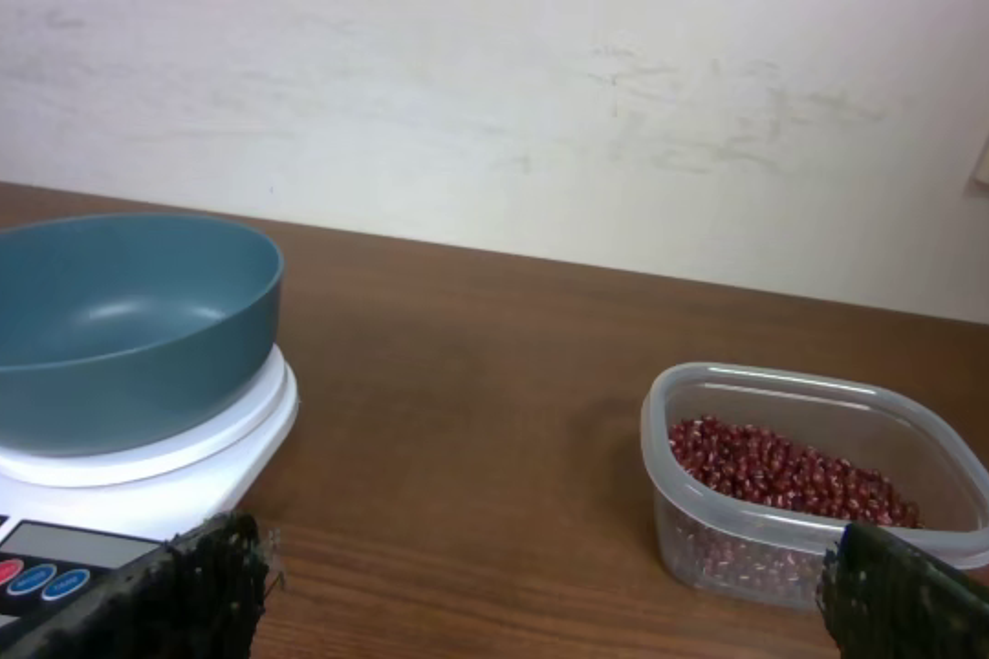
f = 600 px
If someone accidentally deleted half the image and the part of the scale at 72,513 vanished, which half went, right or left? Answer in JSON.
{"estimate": "left"}
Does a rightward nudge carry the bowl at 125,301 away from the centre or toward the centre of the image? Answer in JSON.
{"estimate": "toward the centre"}
